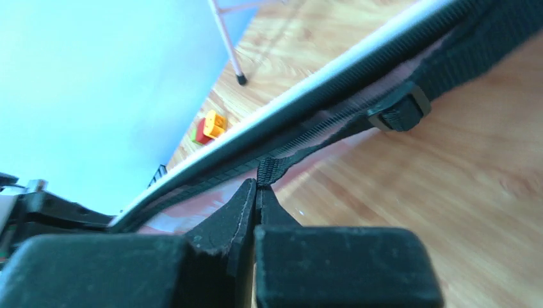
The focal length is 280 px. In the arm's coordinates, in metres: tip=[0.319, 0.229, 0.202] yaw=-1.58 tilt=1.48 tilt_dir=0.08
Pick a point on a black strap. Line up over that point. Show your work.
Black strap: at (504, 22)
Where the gripper would land: (403, 247)
Error right in the image ≈ 0.120 m
Error up in the image ≈ 0.030 m
Image right, in the arm's axes = (cos(yaw), sin(yaw)) = (cos(-1.58), sin(-1.58)) = (-0.009, -1.000)
Image up, in the arm's axes = (-sin(yaw), cos(yaw)) = (1.000, -0.009)
Move = error right * image right + error up * image up = 0.120 * (-0.009, -1.000) + 0.030 * (1.000, -0.009) = (0.029, -0.120) m
Target = tip + move = (0.319, 0.229) + (0.029, -0.120) = (0.348, 0.109) m
Distance to move = sqrt(0.029^2 + (-0.120)^2) = 0.123 m
Lined up already (within 0.02 m)? 0.123 >= 0.02, so no
